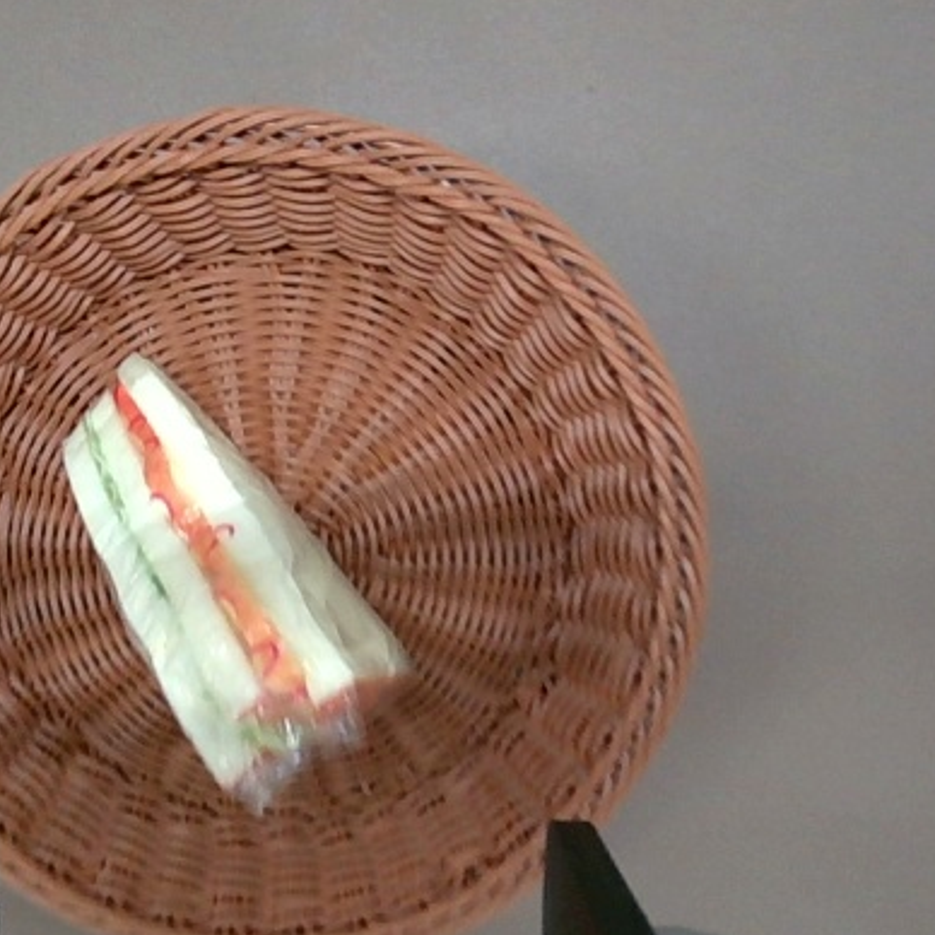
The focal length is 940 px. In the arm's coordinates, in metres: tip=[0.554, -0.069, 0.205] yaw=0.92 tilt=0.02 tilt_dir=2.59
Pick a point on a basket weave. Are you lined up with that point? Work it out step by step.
Basket weave: at (444, 379)
Where the gripper would land: (298, 693)
Offset right in the image: about 0.050 m
Offset up in the image: about 0.082 m
Image right, in the arm's axes = (cos(yaw), sin(yaw)) = (cos(0.92), sin(0.92)) = (0.606, 0.796)
Image up, in the arm's axes = (-sin(yaw), cos(yaw)) = (-0.796, 0.606)
Move = offset right * image right + offset up * image up = 0.050 * (0.606, 0.796) + 0.082 * (-0.796, 0.606) = (-0.035, 0.089) m
Target = tip + move = (0.554, -0.069) + (-0.035, 0.089) = (0.519, 0.020) m
Distance to move = sqrt((-0.035)^2 + 0.089^2) = 0.096 m
Lined up (within 0.02 m)? 0.096 >= 0.02, so no
